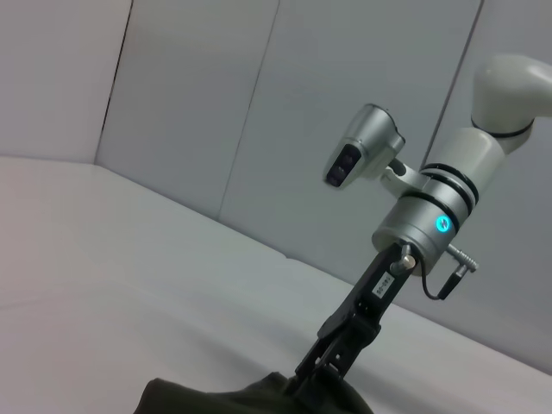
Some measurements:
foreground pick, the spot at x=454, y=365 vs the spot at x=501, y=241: The spot at x=454, y=365.
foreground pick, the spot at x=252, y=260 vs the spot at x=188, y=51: The spot at x=252, y=260.
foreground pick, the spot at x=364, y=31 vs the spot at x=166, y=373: The spot at x=166, y=373.
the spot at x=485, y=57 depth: 844 millimetres.
